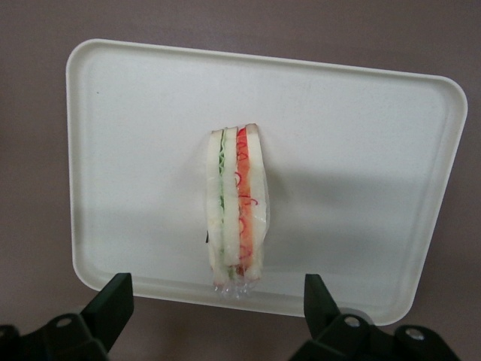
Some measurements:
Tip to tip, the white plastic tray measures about 38.5 centimeters.
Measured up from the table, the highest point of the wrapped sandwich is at 10.4 centimeters.
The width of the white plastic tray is 27.0 centimeters.
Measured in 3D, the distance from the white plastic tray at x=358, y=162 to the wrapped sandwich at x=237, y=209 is 13.8 centimeters.
